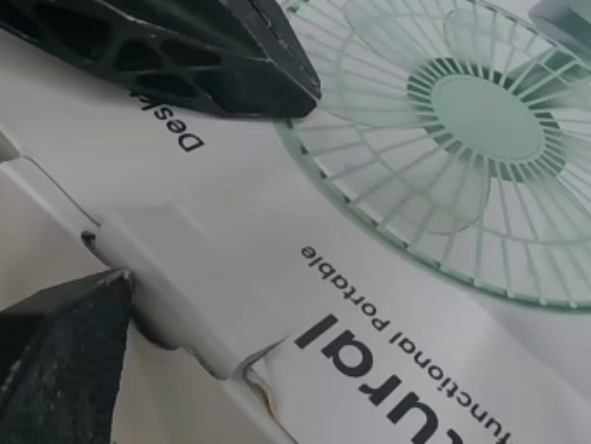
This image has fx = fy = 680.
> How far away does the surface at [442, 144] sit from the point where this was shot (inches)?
Estimated at 5.8 inches.
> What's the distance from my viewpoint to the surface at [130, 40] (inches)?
About 4.6 inches from the camera.
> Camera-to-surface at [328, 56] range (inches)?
Around 6.1 inches.
